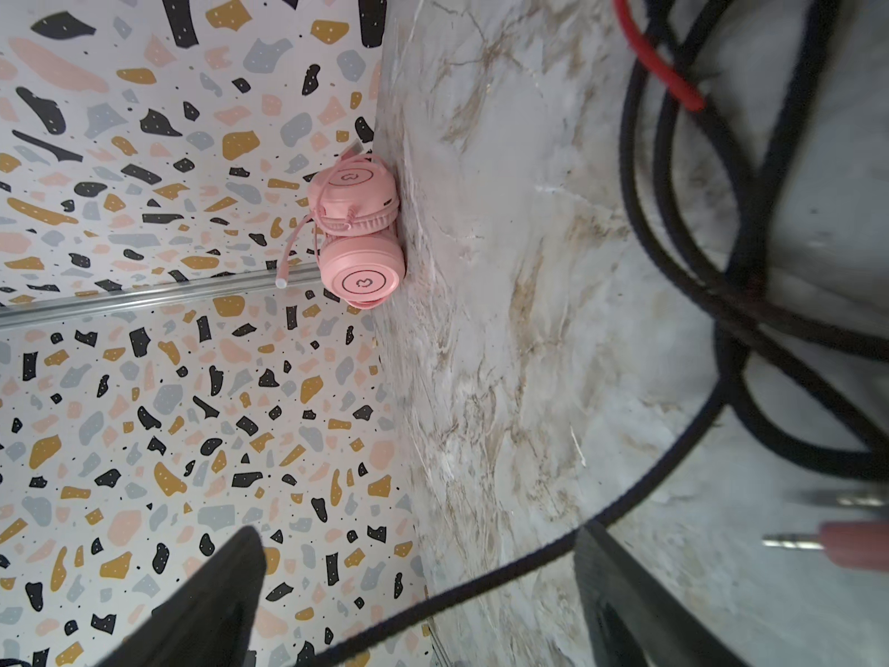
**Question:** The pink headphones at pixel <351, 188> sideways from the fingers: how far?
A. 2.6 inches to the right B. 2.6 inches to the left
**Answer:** B

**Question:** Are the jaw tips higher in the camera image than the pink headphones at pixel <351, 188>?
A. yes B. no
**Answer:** B

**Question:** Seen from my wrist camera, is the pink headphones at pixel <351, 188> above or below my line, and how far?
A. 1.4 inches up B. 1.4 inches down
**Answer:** A

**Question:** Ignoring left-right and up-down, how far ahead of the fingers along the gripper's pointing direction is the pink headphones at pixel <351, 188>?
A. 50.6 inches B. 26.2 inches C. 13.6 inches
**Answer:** C

